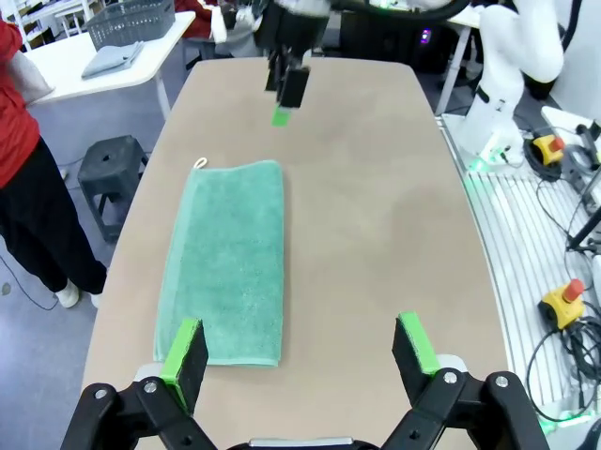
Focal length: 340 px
What's the camera's distance to pixel column 176, row 88? A rough figure will do. Write numbers in words.
Two hundred thirty-one centimetres

What's the camera's distance to pixel column 268, row 28? A rough figure will do. Write numbers in words.
Thirty-seven centimetres

What's the camera's distance to pixel column 296, row 49? A rough figure will do. Write numbers in words.
Thirty-nine centimetres

What's the camera's distance to pixel column 103, row 93? A rough figure will do. Write numbers in words.
Two hundred thirty-six centimetres

What's the camera's distance to pixel column 218, row 343? A rough figure will do. Write numbers in words.
Forty-two centimetres

